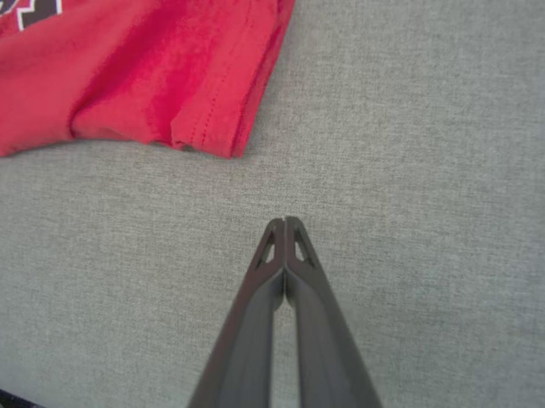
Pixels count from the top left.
> Tell me the distance from the camera to pixel <55, 284>.
(1) 15.6cm
(2) 8.0cm
(3) 4.1cm
(4) 2.1cm
(1) 15.6cm
> depth from camera for pixel <198, 93>
(1) 1.8cm
(2) 3.4cm
(3) 12.5cm
(4) 6.5cm
(3) 12.5cm
> what's the real distance pixel <523, 387> to pixel <456, 262>
(1) 8.5cm
(2) 6.1cm
(2) 6.1cm
> Need depth of pixel <523, 387> from the camera.
(1) 11.4cm
(2) 4.7cm
(3) 7.3cm
(4) 3.0cm
(1) 11.4cm
> How far from the camera would you say pixel <35, 73> is?
(1) 14.5cm
(2) 7.5cm
(1) 14.5cm
> What's the distance to pixel <456, 262> from the camera position?
(1) 49.6cm
(2) 24.4cm
(3) 12.0cm
(3) 12.0cm
